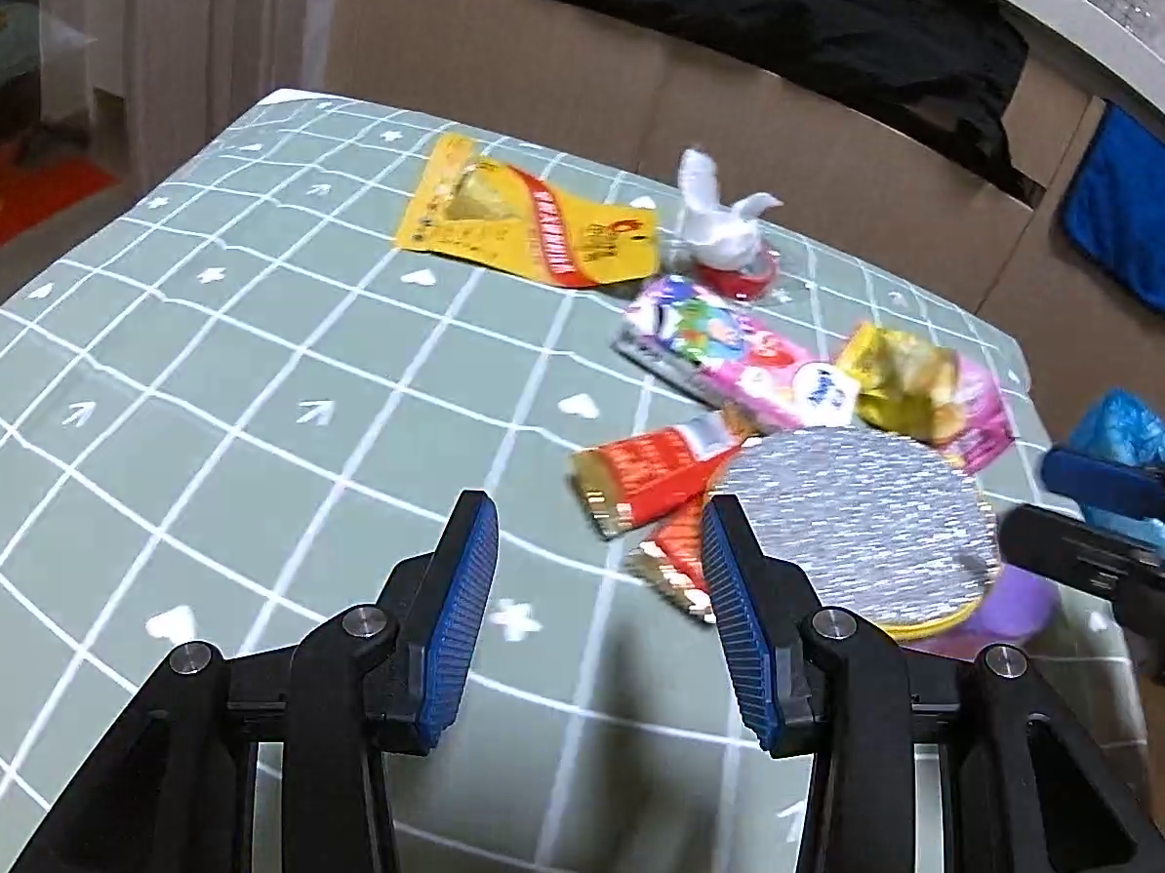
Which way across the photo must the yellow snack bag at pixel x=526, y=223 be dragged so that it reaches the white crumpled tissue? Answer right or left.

Right

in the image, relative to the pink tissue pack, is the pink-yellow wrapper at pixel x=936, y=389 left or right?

Right

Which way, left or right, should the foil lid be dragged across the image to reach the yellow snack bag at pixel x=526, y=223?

Left

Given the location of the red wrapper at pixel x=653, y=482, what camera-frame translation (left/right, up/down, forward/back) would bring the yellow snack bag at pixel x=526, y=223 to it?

Right by 60mm, then down by 119mm, then back by 133mm

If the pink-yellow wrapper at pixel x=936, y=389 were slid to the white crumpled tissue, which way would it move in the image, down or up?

Up

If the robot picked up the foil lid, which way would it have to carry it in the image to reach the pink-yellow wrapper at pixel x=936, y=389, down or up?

Up

